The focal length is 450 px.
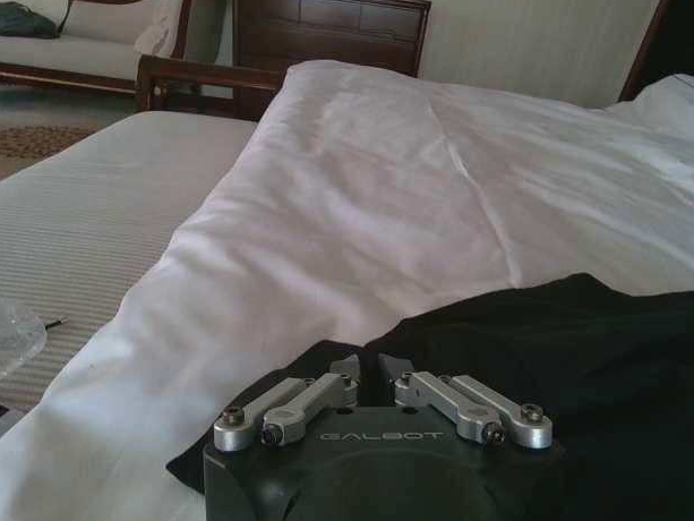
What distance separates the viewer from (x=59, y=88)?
2.63 meters

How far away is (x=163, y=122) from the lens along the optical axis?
1.26 metres

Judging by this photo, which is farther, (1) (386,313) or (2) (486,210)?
(2) (486,210)

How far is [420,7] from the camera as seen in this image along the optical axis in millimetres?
2610

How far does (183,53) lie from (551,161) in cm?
240.7

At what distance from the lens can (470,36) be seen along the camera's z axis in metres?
3.10

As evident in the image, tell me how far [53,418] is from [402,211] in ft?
1.10

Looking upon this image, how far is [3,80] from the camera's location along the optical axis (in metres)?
2.70

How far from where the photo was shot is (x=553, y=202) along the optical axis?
546 mm

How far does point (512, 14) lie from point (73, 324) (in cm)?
338.9

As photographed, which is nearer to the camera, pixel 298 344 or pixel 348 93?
pixel 298 344

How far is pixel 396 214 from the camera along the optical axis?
17.39 inches

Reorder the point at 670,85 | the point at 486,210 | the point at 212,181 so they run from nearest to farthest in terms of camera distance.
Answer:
the point at 486,210 < the point at 212,181 < the point at 670,85

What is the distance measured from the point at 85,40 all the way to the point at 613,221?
3.31m

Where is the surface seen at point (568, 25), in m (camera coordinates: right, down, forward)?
(1.514, -1.604, 3.055)

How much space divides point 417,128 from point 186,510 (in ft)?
2.26

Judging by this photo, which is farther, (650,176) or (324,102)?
(324,102)

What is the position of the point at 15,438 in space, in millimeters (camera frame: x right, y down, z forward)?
(-153, 82, 203)

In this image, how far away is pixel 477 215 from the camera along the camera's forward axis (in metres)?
0.45

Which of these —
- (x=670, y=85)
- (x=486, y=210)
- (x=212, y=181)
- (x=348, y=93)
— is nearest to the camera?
(x=486, y=210)

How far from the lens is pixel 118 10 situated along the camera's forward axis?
9.561ft

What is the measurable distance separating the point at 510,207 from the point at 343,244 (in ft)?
0.65

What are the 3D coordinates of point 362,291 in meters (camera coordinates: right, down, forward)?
(0.011, 0.022, 0.321)
